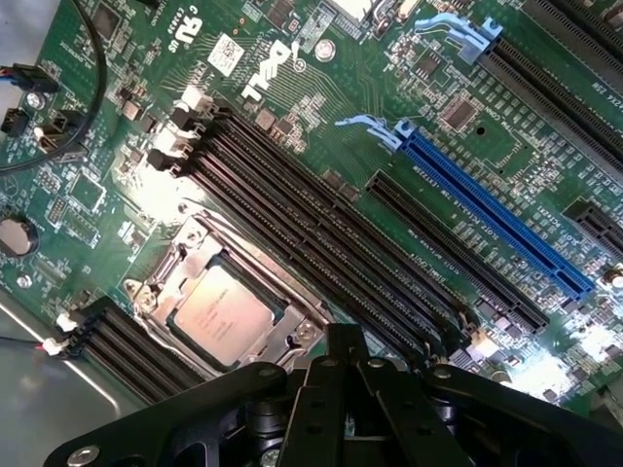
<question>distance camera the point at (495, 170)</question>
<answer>146 mm</answer>
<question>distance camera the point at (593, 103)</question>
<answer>133 mm</answer>
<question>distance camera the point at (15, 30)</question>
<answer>176 mm</answer>
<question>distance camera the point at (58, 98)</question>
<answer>179 mm</answer>
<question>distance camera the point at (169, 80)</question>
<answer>165 mm</answer>
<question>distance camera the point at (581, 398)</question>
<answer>163 mm</answer>
